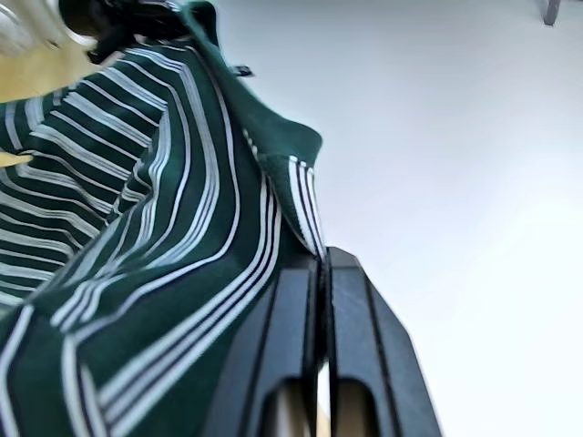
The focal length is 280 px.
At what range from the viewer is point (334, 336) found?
62 millimetres

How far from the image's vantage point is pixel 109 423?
0.254 feet

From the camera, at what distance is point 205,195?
6.51 inches

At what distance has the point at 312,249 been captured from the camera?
97 millimetres

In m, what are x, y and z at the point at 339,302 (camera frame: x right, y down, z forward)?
(0.011, 0.017, 0.067)

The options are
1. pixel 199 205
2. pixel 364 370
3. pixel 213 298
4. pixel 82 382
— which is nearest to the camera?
pixel 364 370

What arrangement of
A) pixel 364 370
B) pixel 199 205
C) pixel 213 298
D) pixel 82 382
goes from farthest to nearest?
pixel 199 205, pixel 213 298, pixel 82 382, pixel 364 370

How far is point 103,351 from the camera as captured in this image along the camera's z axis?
0.088 metres

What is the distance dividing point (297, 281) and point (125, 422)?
2.55 inches

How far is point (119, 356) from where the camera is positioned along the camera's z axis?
0.289 feet

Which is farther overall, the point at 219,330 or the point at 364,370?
the point at 219,330

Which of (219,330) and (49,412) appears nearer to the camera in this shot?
(49,412)

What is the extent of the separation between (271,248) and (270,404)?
7.2cm

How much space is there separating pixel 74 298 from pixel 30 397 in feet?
0.128

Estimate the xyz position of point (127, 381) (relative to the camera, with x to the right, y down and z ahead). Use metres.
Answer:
(-0.052, 0.046, 0.085)

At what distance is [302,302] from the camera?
2.72 inches

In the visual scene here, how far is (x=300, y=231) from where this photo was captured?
103 millimetres

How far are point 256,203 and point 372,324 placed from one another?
3.68 inches

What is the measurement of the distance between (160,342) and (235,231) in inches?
2.41

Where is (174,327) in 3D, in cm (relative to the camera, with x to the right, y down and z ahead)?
(-4.5, 3.5, 10.2)

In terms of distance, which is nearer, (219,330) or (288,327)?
(288,327)

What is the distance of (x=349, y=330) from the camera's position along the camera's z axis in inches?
2.46
